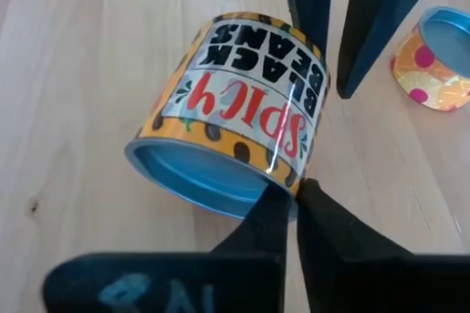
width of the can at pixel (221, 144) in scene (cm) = 5.5
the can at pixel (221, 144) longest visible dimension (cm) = 7.8
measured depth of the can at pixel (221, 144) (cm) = 8.2
